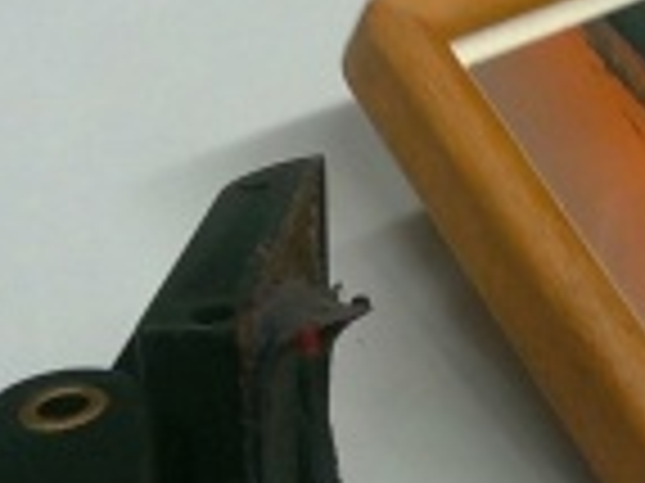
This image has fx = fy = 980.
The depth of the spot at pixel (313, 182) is 0.105 m.
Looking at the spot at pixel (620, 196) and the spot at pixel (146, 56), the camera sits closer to the spot at pixel (620, 196).
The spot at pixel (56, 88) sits 0.248 m from the camera.
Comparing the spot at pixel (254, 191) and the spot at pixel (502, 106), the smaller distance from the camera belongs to the spot at pixel (254, 191).
